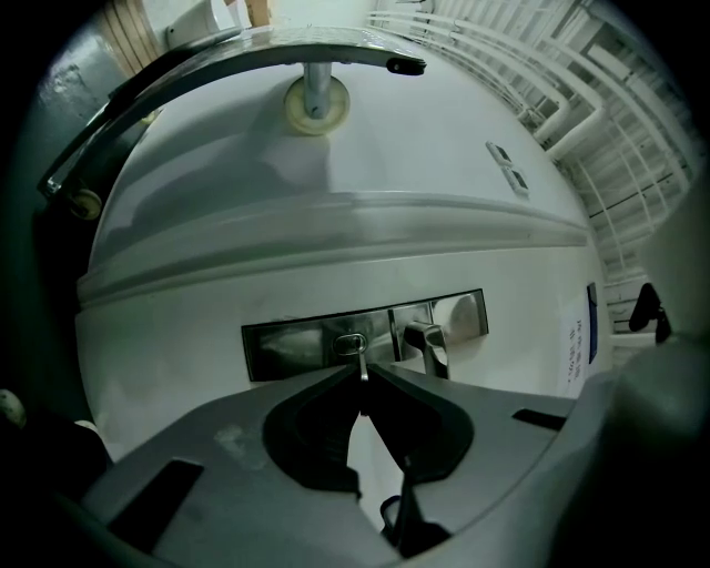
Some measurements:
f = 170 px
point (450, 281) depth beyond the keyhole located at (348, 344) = 0.035 m
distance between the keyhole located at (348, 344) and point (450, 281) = 0.156 m
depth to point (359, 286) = 0.196 m
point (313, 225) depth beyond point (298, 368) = 0.045 m
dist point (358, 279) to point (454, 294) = 0.127 m
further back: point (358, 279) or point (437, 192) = Point (437, 192)
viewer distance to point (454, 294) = 0.202 m
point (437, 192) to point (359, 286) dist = 0.221 m
